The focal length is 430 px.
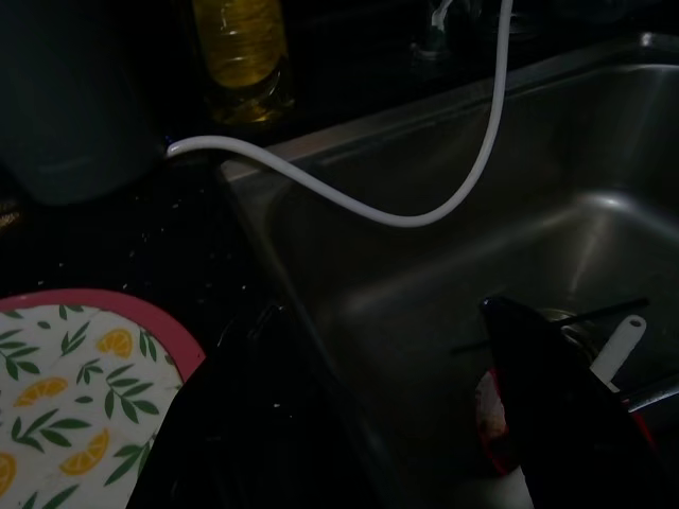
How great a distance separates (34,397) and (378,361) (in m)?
0.310

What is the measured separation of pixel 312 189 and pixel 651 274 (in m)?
0.408

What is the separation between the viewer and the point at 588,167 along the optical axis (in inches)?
20.91

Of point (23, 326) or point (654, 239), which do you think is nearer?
point (23, 326)

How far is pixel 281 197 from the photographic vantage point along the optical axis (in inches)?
14.23

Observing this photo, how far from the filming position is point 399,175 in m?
0.426

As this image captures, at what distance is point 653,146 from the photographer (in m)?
0.489

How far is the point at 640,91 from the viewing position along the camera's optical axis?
472 millimetres

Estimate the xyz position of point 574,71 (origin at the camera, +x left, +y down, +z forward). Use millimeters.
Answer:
(-246, -193, 455)

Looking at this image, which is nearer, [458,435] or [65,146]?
[65,146]

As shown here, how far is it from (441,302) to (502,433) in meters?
0.171

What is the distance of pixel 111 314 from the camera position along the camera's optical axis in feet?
0.676

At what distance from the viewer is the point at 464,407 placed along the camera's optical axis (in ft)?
1.334

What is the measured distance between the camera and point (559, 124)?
1.578 ft

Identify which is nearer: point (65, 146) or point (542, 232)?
point (65, 146)

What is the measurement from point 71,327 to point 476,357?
366mm

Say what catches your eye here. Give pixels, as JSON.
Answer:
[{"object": "bowl", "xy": [500, 423]}]

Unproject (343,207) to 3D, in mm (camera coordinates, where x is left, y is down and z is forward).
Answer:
(-1, -43, 401)
